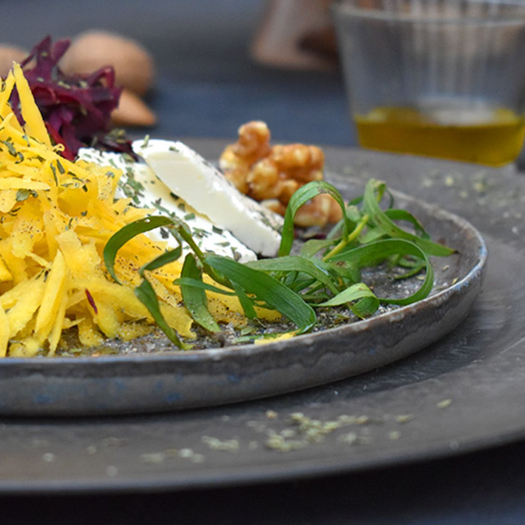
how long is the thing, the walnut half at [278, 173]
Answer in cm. 4.3
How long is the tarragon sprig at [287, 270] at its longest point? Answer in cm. 9.0
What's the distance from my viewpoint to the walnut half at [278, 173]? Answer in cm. 49.7
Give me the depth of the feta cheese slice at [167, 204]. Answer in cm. 44.7
